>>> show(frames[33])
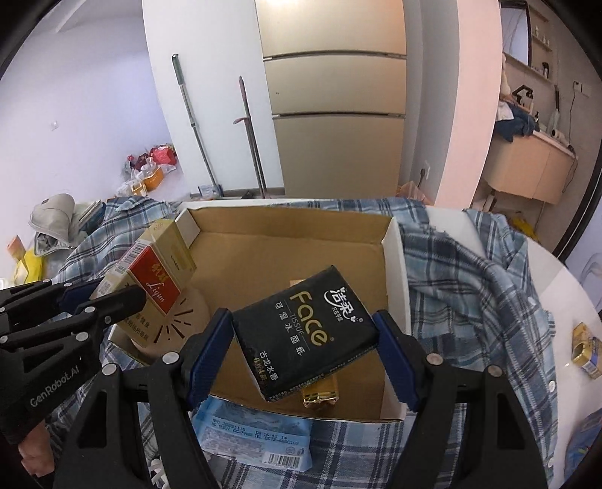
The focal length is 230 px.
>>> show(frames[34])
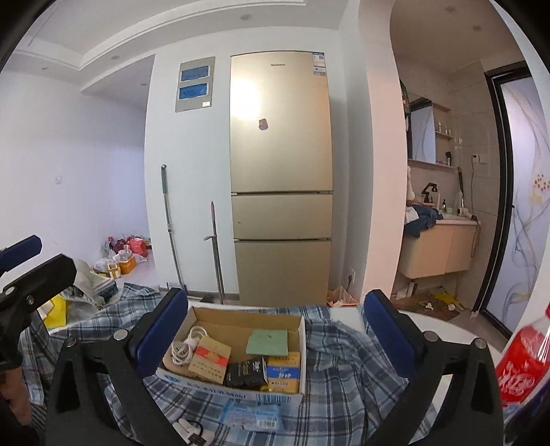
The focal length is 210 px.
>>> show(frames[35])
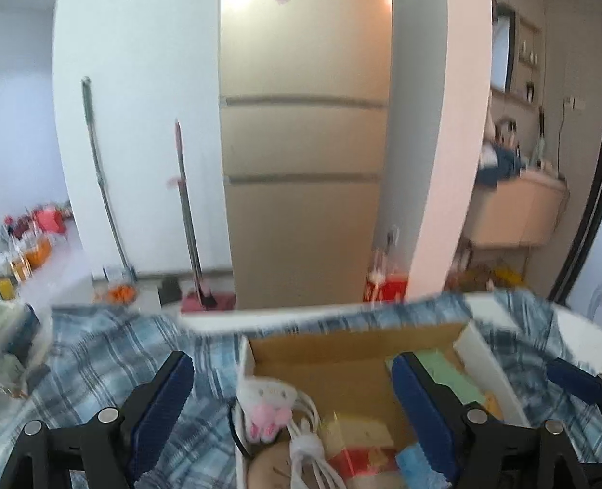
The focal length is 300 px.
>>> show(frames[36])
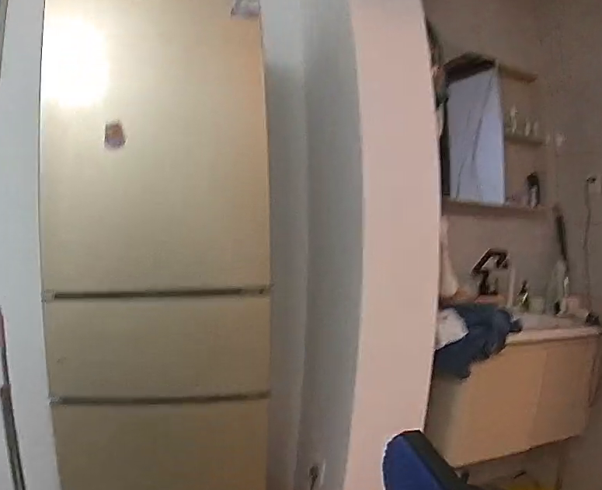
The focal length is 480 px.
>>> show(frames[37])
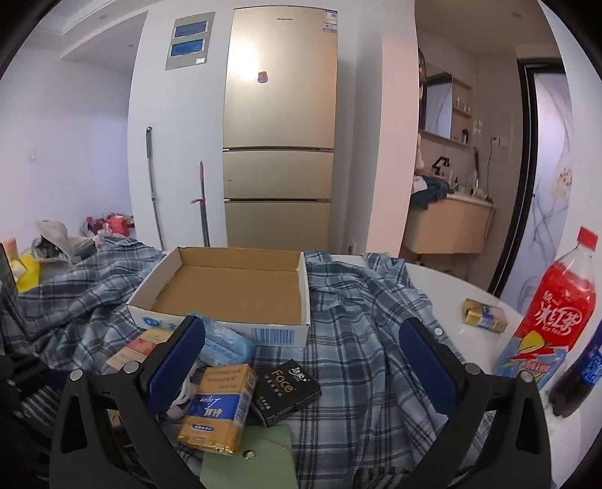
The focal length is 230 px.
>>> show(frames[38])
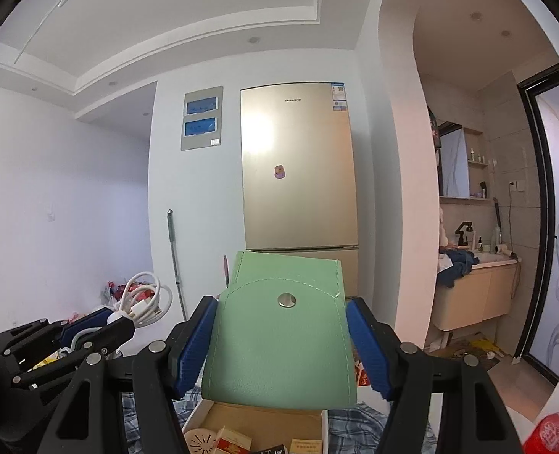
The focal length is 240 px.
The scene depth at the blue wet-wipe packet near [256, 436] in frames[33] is 4.1 inches.
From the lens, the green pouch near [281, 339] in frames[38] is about 4.0 inches away.
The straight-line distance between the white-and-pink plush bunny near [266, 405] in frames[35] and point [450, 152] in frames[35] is 45.2 inches.
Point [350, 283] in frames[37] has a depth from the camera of 14.3 inches.
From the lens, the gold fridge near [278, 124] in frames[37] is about 36.6 inches away.
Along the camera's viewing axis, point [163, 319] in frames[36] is 39.6 inches out.
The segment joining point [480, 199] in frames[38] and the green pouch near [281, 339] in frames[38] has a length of 80.2 inches.
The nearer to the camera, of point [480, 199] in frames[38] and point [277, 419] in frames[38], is point [277, 419] in frames[38].
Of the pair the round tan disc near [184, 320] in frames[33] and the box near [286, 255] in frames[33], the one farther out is the box.
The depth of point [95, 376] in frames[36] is 38.0 inches.
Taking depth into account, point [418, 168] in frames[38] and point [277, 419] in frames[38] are 47.9 inches apart.
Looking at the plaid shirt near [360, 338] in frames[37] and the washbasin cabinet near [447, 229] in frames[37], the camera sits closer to the plaid shirt.
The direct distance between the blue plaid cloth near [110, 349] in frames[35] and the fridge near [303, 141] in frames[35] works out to 30.4 inches.
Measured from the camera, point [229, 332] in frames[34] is 15.3 inches away.
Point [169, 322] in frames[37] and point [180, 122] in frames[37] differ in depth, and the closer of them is point [169, 322] in frames[37].
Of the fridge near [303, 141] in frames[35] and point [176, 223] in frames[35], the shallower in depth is the fridge near [303, 141] in frames[35].
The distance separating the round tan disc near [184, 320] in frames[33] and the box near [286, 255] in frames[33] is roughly 4.8 inches.
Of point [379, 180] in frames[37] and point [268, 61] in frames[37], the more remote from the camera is point [379, 180] in frames[37].
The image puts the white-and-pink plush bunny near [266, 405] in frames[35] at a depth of 7.1 inches.
